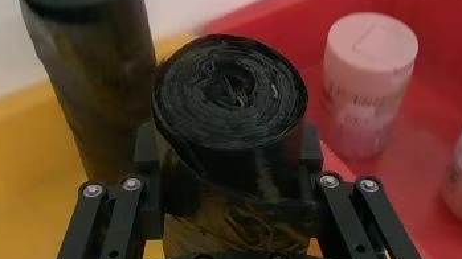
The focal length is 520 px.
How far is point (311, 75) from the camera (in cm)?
38.6
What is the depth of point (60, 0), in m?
0.19
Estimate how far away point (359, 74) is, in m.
0.29
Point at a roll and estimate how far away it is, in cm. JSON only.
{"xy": [82, 3], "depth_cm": 19.1}
